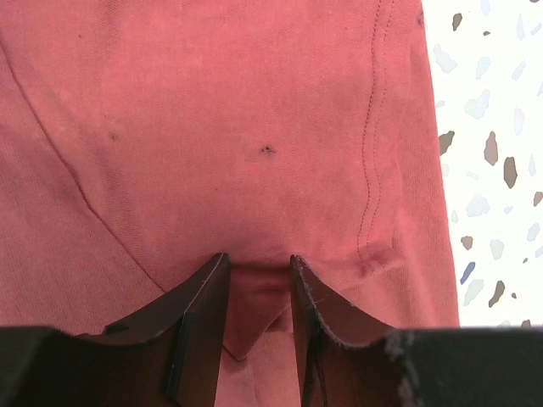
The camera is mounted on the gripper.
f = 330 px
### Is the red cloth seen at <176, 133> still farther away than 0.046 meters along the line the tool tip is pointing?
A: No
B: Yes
A: No

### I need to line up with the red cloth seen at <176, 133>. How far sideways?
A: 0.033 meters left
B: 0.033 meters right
A: 0.033 meters left

